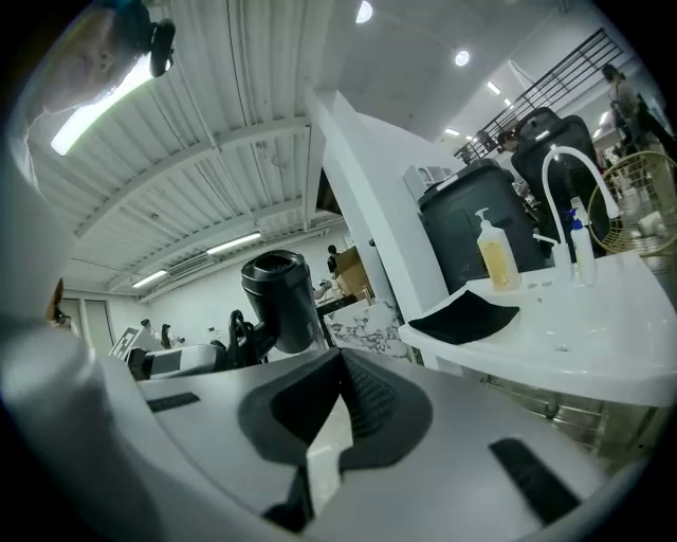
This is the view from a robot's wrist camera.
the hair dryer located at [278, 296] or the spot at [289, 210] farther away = spot at [289, 210]
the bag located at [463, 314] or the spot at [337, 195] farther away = spot at [337, 195]
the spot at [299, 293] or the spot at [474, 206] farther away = spot at [474, 206]
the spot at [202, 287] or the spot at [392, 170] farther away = spot at [202, 287]
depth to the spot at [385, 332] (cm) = 107
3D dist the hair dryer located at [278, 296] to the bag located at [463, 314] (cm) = 57
